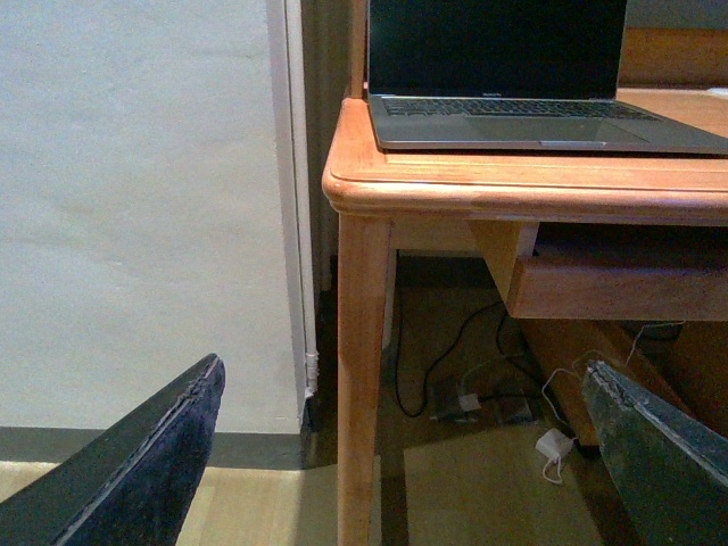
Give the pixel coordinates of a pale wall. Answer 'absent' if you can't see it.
(137, 205)
